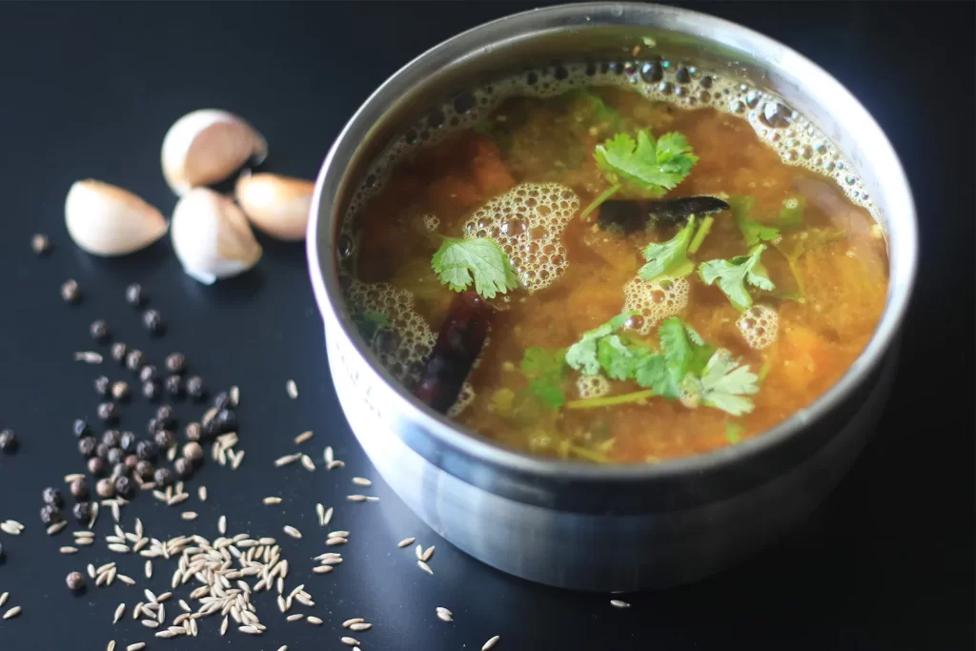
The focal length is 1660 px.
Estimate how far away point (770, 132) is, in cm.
37.0
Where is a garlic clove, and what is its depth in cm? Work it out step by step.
Position in the image: (208, 149)
Edge pixels: (162, 163), (256, 132)
Apparent size = √((256 − 162)² + (163 − 132)²) = 99 px
True size ≈ 2.5 cm
Distance from the camera = focal length × true size ÷ apparent size = 1660 × 2.5 ÷ 99 = 41.9 cm
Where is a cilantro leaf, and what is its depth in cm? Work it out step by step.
Position in the image: (646, 161)
Edge pixels: (594, 157), (697, 161)
Apparent size = √((697 − 594)² + (161 − 157)²) = 103 px
True size ≈ 2.3 cm
Distance from the camera = focal length × true size ÷ apparent size = 1660 × 2.3 ÷ 103 = 37.1 cm
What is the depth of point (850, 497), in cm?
37.0
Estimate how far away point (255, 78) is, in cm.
44.8
